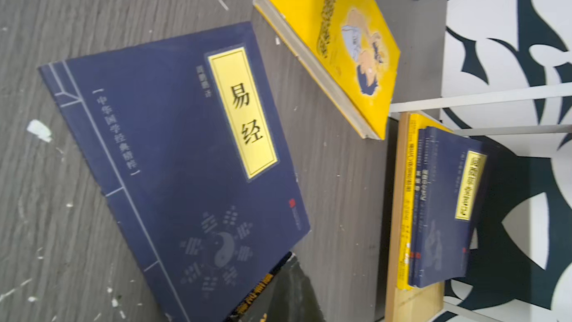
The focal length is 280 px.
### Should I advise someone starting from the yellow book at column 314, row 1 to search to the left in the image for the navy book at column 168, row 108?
Yes

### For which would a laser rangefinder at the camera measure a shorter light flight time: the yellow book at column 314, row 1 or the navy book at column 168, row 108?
The navy book

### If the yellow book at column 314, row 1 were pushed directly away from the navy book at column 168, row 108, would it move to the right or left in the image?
Right

